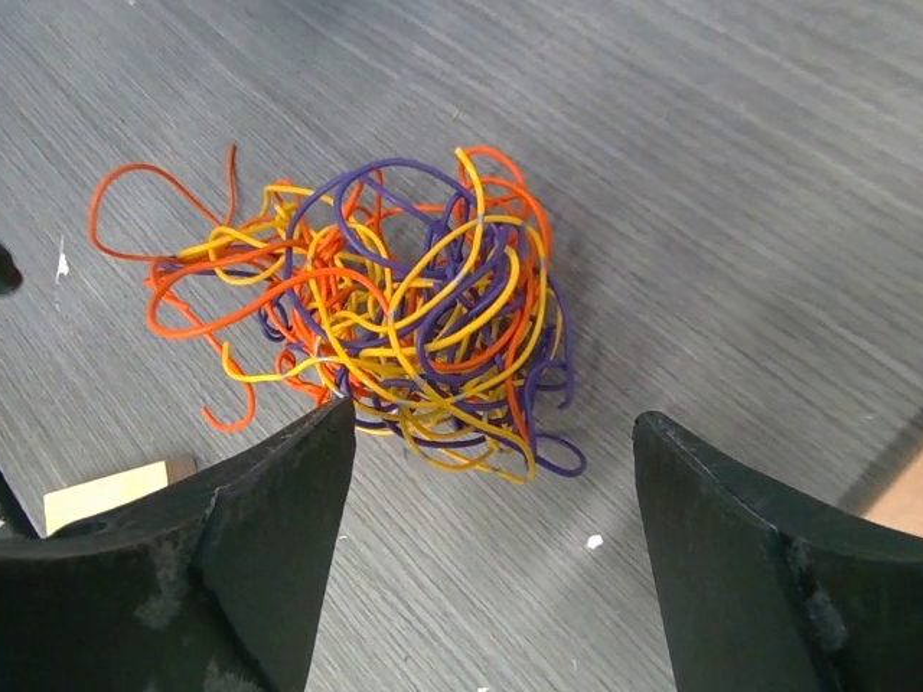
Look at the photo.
- In this picture, the small wooden block near [81, 500] is left of the gripper or right? Return JSON.
- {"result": "left"}
- Distance the end effector must still advance to draw level with the small wooden block near [81, 500] in mm? Return JSON.
- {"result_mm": 31}
